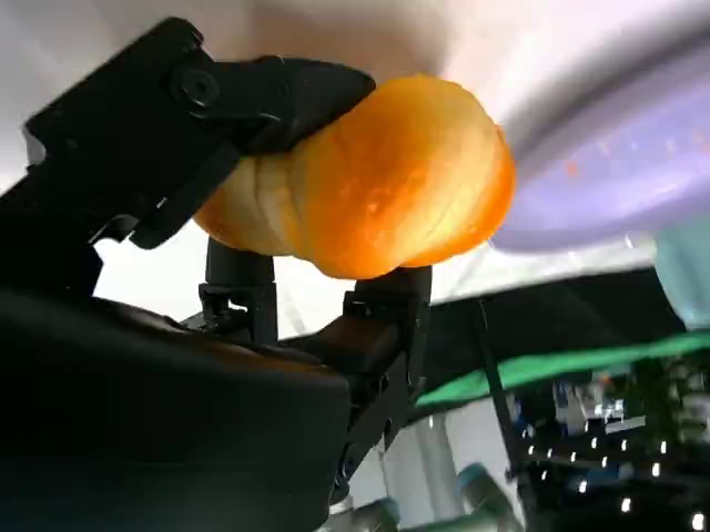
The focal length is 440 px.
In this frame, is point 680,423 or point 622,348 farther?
point 680,423

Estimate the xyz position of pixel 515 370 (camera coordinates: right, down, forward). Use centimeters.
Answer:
(27.9, 17.5, 75.5)

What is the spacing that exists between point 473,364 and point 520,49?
23.92 inches

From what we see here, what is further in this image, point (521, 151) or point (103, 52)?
point (521, 151)

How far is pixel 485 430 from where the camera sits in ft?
5.908

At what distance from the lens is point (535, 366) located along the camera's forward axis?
760mm

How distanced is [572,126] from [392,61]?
0.082 m

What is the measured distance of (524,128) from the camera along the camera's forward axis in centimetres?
20.0

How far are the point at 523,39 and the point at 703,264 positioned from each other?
1.115 ft

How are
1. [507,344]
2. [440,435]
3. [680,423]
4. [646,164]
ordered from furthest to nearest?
[680,423] → [440,435] → [507,344] → [646,164]

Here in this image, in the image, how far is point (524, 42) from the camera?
155 mm

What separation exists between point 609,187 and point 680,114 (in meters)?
0.061

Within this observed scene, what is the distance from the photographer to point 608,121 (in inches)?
6.52

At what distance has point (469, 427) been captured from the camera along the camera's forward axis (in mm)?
1816

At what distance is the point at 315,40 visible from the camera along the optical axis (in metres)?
0.144

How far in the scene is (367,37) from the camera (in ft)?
0.480

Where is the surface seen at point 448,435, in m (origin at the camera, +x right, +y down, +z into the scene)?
(0.392, 0.694, 1.820)
